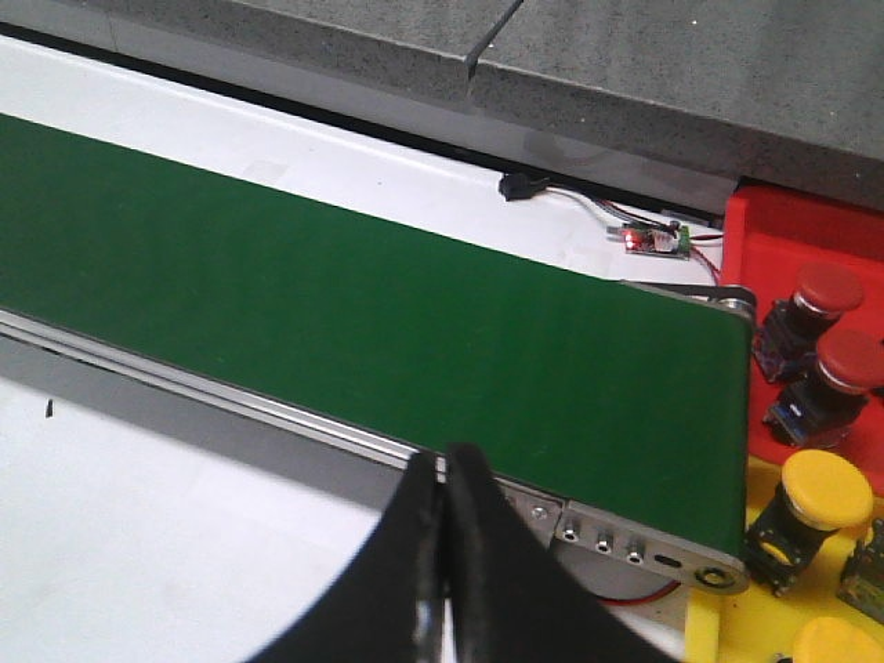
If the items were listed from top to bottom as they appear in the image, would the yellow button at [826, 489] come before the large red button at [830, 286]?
no

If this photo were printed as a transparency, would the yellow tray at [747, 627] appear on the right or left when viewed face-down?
left

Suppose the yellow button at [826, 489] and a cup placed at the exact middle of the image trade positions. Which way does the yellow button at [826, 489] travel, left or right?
left

